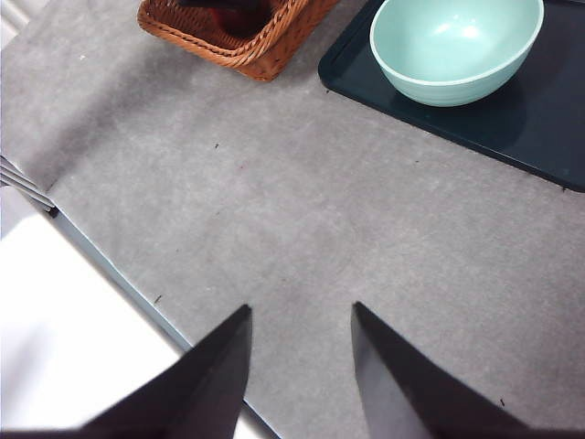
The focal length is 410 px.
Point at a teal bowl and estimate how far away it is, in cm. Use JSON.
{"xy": [448, 52], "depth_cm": 36.3}
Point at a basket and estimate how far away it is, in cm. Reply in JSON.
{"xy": [260, 55], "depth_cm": 36.3}
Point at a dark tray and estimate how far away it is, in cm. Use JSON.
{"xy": [526, 125], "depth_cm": 31.3}
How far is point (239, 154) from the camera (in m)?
0.40
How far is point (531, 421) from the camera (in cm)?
24.0
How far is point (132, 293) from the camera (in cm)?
37.9
